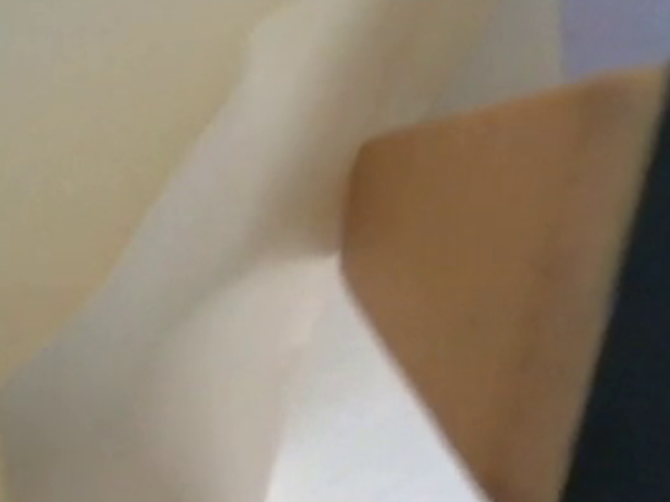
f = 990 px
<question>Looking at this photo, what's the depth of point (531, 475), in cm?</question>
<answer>About 7.2 cm.</answer>
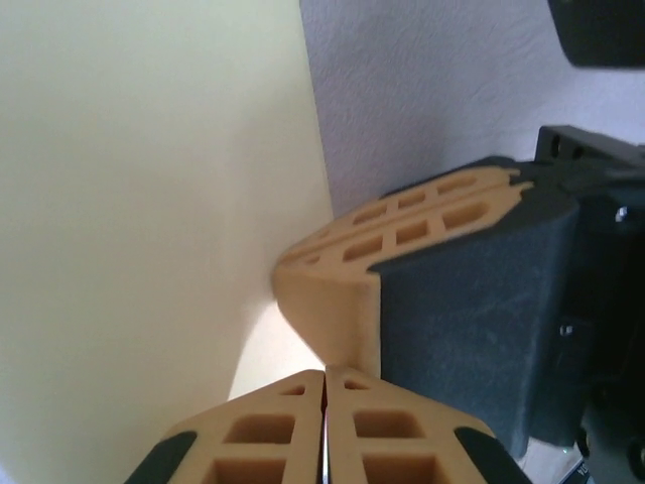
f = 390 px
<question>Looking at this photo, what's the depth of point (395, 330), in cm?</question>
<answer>About 8.0 cm.</answer>
